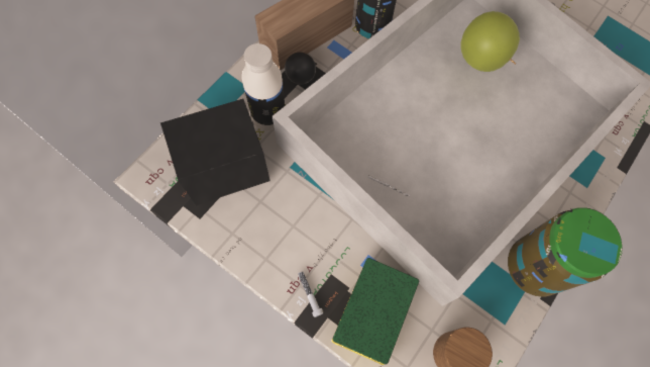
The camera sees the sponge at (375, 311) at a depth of 55cm.
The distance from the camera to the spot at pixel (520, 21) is 71cm.
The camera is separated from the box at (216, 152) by 56cm.
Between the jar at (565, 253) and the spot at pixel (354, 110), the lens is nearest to the jar at (565, 253).
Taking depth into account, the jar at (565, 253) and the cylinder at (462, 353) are 15cm apart.
